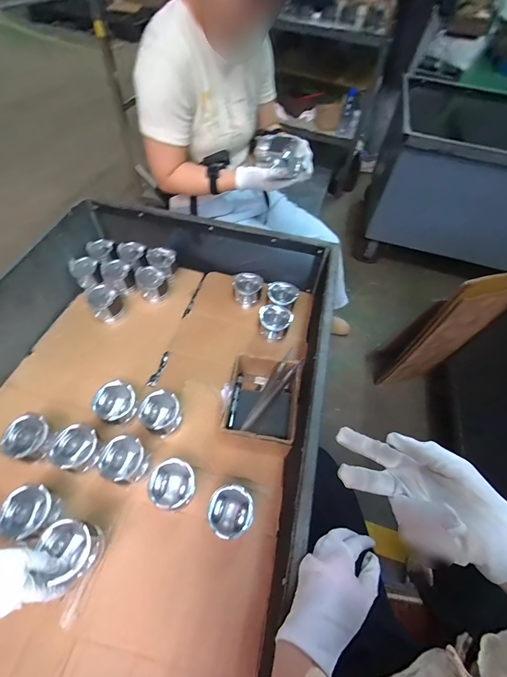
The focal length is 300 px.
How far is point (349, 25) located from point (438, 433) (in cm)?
187.9

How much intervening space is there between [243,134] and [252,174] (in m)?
0.169

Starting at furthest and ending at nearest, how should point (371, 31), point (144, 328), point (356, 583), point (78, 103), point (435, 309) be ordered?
point (78, 103)
point (371, 31)
point (435, 309)
point (144, 328)
point (356, 583)

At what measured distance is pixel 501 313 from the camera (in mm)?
882

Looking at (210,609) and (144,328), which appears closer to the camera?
(210,609)

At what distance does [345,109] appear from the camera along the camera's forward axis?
1609 mm

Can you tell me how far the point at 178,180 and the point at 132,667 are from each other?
947 millimetres

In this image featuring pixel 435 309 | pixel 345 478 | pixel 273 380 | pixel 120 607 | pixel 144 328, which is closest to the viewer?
pixel 345 478

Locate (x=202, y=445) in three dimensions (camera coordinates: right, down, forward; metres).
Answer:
(-0.111, 0.231, 0.648)

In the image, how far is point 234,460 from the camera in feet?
2.095

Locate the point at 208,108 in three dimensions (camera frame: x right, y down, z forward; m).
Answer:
(-0.106, -0.535, 0.703)

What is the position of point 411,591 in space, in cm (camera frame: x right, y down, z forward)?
(28.9, 46.2, 55.2)

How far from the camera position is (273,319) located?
82.2cm

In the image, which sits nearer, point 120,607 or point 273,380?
point 120,607

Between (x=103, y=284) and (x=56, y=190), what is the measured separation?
66.52 inches

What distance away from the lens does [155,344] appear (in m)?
0.798

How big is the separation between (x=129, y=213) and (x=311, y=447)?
31.20 inches

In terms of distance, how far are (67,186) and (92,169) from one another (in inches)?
8.29

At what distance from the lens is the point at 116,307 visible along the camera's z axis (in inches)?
32.81

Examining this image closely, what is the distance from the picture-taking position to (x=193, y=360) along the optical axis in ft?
2.625

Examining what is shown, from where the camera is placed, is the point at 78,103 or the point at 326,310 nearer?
the point at 326,310

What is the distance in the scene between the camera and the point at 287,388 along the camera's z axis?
74.8 centimetres

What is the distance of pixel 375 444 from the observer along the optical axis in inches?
13.21
